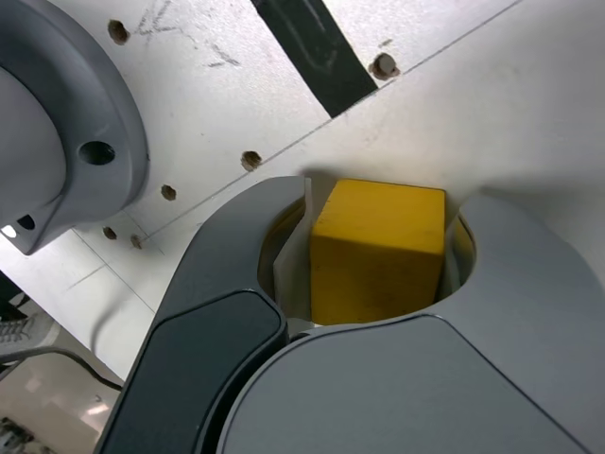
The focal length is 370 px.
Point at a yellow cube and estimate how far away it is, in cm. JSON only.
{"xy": [379, 232], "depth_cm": 10.7}
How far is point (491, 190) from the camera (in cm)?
12.4
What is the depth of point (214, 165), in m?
0.157
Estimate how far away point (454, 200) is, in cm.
13.0
